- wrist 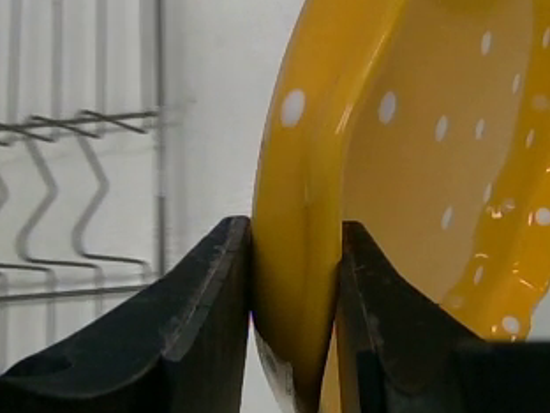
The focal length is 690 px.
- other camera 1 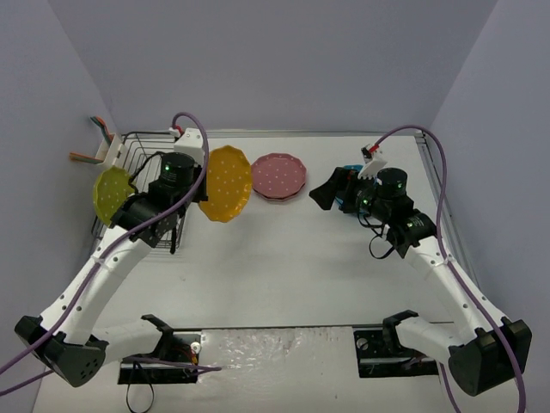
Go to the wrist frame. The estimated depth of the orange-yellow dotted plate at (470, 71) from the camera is 8 inches.
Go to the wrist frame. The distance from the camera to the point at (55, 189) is 18 inches.
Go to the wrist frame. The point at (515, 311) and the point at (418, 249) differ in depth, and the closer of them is the point at (418, 249).
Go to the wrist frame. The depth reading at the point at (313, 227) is 5 inches.
